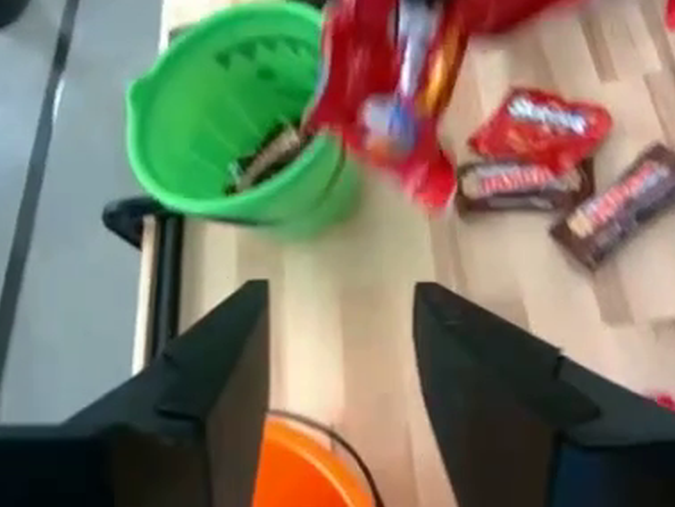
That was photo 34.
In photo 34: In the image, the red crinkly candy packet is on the right.
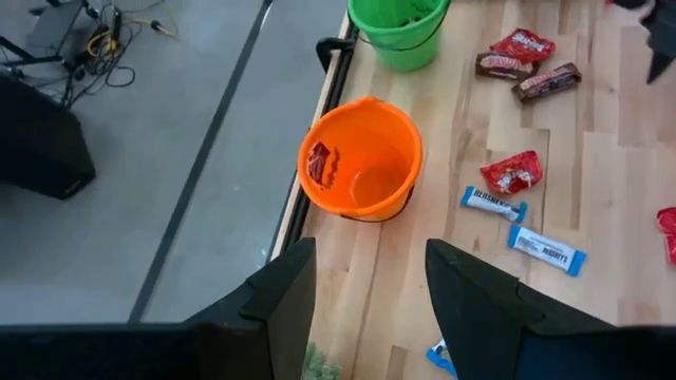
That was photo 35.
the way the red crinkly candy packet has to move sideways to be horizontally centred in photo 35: left.
